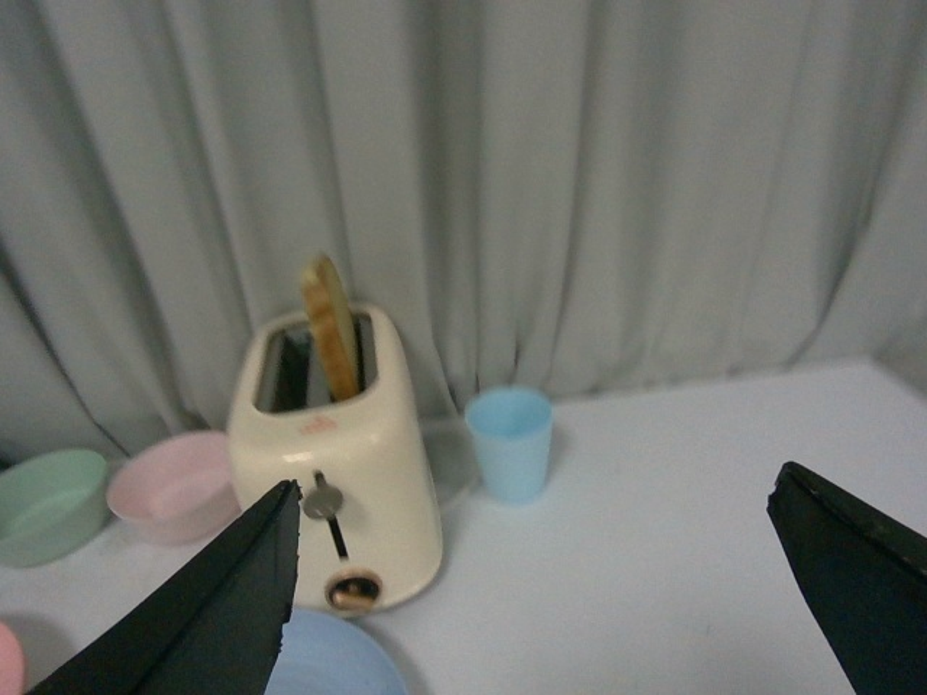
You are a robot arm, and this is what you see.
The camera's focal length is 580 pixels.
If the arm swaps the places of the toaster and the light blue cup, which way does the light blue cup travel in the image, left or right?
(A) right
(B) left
B
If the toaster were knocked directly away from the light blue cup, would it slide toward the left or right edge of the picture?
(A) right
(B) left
B
